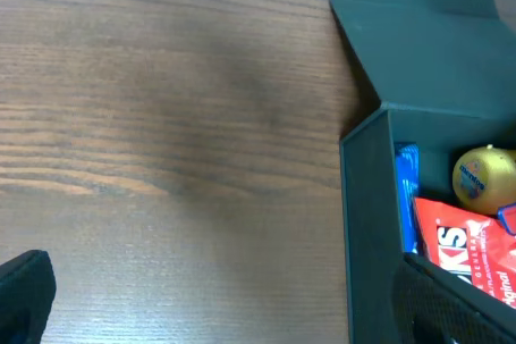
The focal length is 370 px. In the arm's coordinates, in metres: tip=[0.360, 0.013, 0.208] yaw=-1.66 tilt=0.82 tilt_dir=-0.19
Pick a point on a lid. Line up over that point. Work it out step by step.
Lid: pixel (447, 60)
Where the gripper would land: (188, 276)
Error right in the image ≈ 0.225 m
Error up in the image ≈ 0.186 m
Image right, in the arm's axes = (cos(yaw), sin(yaw)) = (cos(-1.66), sin(-1.66)) = (-0.089, -0.996)
Image up, in the arm's axes = (-sin(yaw), cos(yaw)) = (0.996, -0.089)
Move = error right × image right + error up × image up = 0.225 × (-0.089, -0.996) + 0.186 × (0.996, -0.089) = (0.165, -0.241) m
Goal = tip + move = (0.360, 0.013) + (0.165, -0.241) = (0.525, -0.228) m
Length of the move = √(0.165² + (-0.241)²) = 0.292 m
Lined up to begin with (within 0.02 m)? 0.292 ≥ 0.02, so no
